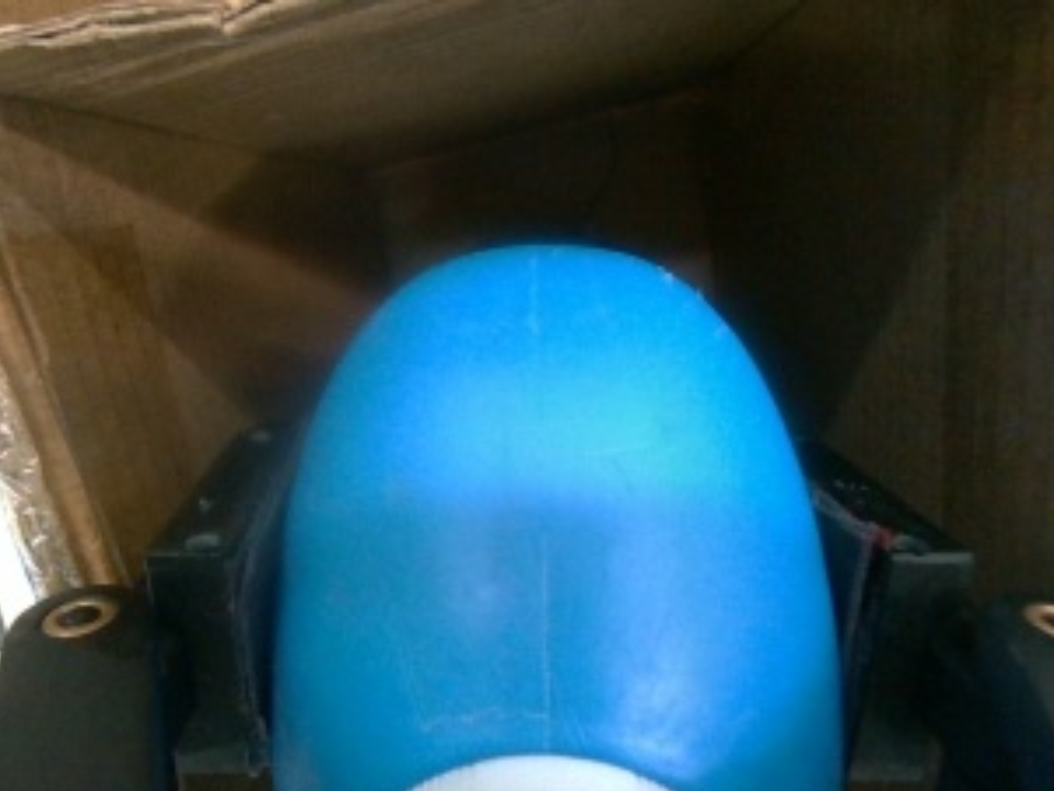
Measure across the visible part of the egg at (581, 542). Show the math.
Real span ~ 5.2 cm
Opposite edges: (285, 542), (821, 542)
Span in pixels = 821 - 285 = 536 px
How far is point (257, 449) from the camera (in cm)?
8.9
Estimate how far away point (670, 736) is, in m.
0.061
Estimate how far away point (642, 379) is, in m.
0.074
